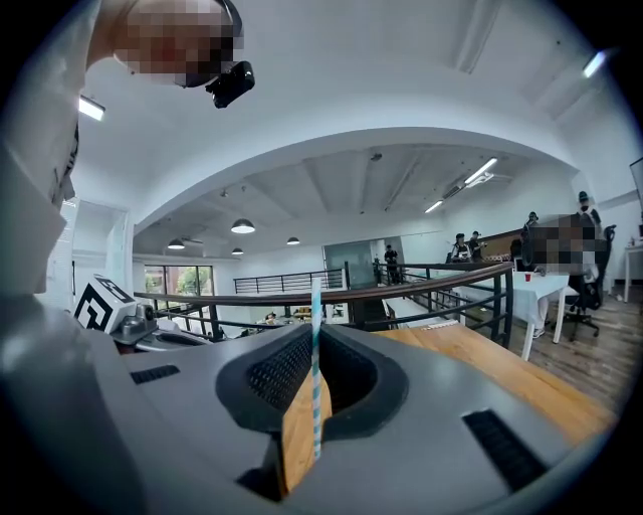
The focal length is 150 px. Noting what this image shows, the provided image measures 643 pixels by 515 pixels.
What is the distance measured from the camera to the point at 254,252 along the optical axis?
23.488 feet

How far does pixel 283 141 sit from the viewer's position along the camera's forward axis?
110.1cm

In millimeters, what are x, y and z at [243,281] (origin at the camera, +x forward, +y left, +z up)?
(7173, 3911, -1388)

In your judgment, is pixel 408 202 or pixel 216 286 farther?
pixel 216 286

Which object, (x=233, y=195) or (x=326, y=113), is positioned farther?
(x=233, y=195)

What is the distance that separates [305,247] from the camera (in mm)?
6840

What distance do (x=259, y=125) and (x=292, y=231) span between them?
5.781 meters

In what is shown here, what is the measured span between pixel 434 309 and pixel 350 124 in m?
2.808

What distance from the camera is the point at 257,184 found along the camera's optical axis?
149.64 inches

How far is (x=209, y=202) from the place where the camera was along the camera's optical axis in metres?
3.986

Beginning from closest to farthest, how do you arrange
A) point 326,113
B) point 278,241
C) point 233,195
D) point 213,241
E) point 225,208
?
point 326,113 < point 233,195 < point 225,208 < point 213,241 < point 278,241

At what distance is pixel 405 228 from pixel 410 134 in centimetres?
579.0

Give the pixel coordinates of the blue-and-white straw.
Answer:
[315,402]

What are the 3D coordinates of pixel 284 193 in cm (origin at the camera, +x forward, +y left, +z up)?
(454.1, 113.3, 189.1)

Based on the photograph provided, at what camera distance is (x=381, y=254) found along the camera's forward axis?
6439 mm

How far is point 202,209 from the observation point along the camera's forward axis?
4.240 metres

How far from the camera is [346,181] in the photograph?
4.228 m

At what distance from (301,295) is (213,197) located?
4456 mm

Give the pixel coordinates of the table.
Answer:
(501,373)
